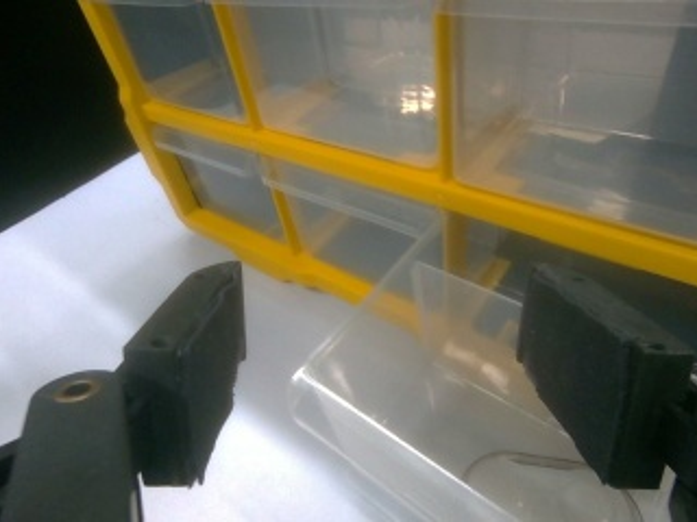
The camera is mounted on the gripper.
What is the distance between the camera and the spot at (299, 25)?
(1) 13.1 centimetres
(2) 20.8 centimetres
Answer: (2)
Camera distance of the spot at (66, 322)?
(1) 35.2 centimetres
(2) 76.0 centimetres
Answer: (1)
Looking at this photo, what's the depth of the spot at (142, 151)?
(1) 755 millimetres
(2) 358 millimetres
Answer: (2)
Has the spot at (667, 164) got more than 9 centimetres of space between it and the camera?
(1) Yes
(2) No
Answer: (1)
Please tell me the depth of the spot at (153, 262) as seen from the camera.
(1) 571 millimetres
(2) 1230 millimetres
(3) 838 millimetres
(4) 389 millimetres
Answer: (4)
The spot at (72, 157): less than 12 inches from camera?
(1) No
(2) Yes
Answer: (1)
